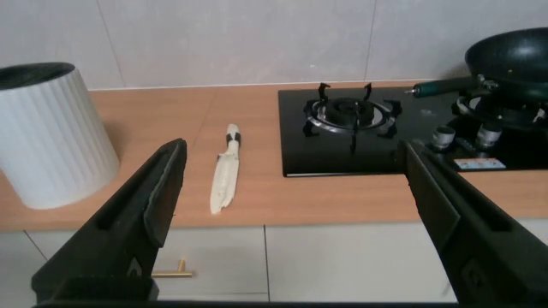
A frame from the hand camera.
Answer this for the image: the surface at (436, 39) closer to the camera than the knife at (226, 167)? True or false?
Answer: False
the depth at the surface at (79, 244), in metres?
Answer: 0.076 metres
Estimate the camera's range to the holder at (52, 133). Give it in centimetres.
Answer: 40.5 centimetres
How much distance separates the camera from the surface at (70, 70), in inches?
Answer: 17.0 inches
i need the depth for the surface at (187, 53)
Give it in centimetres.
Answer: 87.5 centimetres
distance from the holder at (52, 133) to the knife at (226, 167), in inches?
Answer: 10.3 inches
